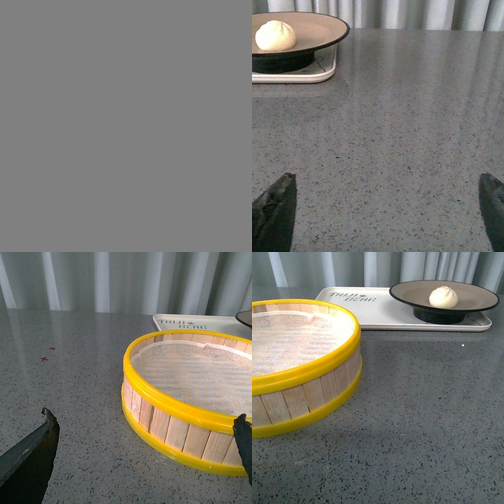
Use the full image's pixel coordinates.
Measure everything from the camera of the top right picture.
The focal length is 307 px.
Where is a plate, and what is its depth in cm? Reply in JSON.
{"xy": [319, 28], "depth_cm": 51.1}
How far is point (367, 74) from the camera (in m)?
0.45
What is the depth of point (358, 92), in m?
0.40
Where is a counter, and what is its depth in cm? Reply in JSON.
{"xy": [418, 133], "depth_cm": 31.9}
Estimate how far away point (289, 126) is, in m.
0.33
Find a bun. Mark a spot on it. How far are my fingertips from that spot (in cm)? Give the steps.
Where the fingertips would meet: at (380, 182), depth ≈ 10.0 cm
Bun: at (274, 35), depth ≈ 43.3 cm
Ahead = object depth - fingertip depth = 43.3 - 10.0 = 33.3 cm
Right of the fingertips ≈ -12.4 cm
Down from the fingertips ≈ -13.3 cm
Distance = √(ahead² + right² + down²) = √(33.3² + (-12.4)² + (-13.3)²) = 37.9 cm
